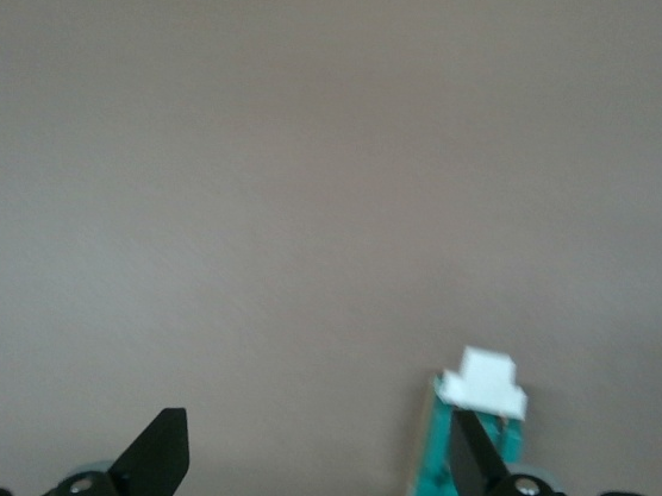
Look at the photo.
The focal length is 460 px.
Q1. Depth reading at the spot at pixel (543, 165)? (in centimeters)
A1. 30.1 cm.

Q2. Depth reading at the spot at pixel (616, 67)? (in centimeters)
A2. 31.8 cm.

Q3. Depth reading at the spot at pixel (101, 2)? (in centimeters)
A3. 39.8 cm.

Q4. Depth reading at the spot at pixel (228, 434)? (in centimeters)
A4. 27.1 cm.

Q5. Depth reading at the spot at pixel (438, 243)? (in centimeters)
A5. 29.3 cm.

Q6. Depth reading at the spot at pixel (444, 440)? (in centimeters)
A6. 21.3 cm.

